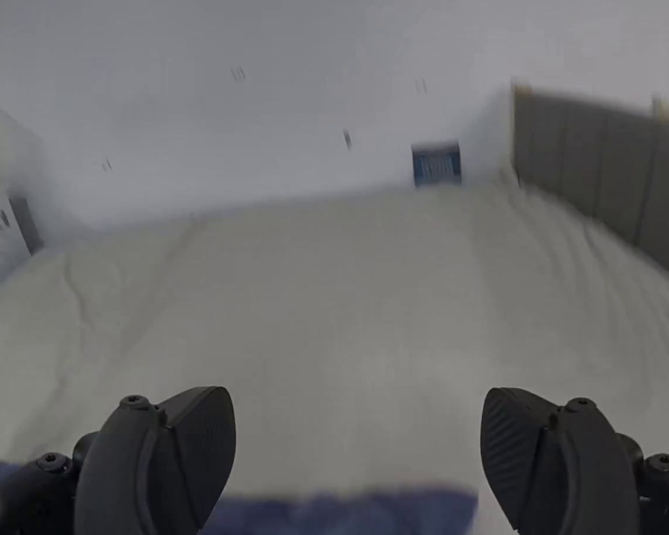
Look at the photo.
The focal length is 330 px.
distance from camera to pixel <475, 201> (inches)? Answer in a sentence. The camera sees pixel <475, 201> at a depth of 34.2 inches.
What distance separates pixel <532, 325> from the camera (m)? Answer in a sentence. In camera coordinates, pixel <532, 325> has a depth of 0.452 metres.
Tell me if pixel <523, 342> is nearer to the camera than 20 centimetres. No.
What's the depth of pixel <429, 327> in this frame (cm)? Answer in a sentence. Pixel <429, 327> sits 50.3 centimetres from the camera.
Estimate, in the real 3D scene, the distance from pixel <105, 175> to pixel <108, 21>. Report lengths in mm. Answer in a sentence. Pixel <105, 175> and pixel <108, 21> sit about 625 millimetres from each other.
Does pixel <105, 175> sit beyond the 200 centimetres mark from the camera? No.
